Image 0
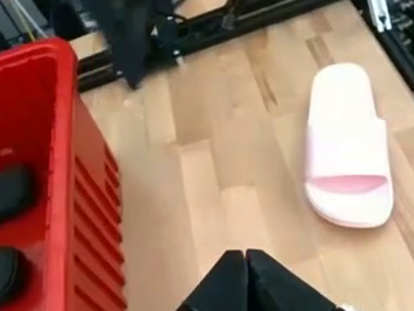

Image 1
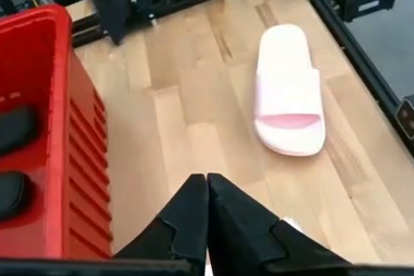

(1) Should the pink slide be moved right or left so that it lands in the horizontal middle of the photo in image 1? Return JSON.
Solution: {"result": "left"}
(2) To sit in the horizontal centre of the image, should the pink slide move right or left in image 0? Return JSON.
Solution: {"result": "left"}
